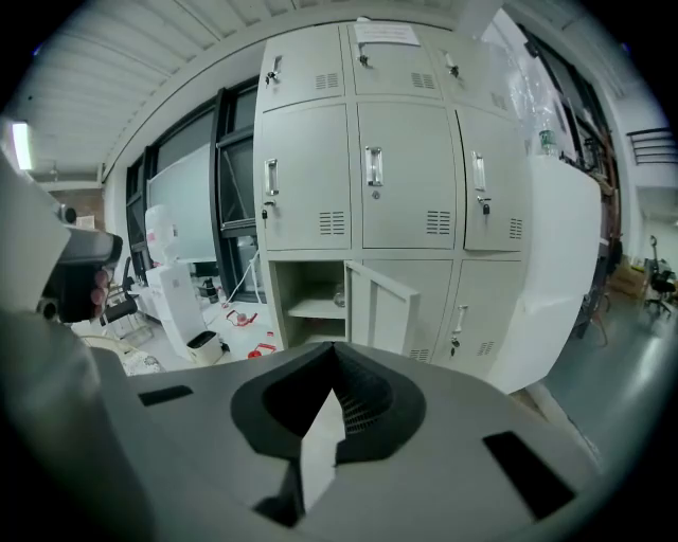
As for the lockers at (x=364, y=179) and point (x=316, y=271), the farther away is point (x=316, y=271).
